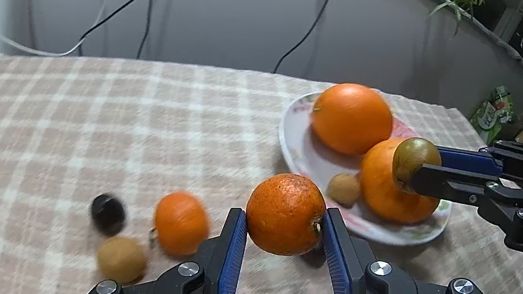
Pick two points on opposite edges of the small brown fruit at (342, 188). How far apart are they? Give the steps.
Actual size ≈ 2.6 cm
Endpoints: (328, 184), (360, 194)
Size in the image = √((360 − 328)² + (194 − 184)²) = 34 px
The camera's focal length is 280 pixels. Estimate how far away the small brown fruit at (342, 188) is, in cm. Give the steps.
Depth = focal length × actual size ÷ size in the image = 280 × 2.6 ÷ 34 = 21.4 cm
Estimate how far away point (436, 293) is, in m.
0.067
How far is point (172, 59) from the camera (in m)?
0.449
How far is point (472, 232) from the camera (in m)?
0.249
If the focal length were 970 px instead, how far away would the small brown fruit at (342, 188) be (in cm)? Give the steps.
Depth = focal length × actual size ÷ size in the image = 970 × 2.6 ÷ 34 = 74.2 cm
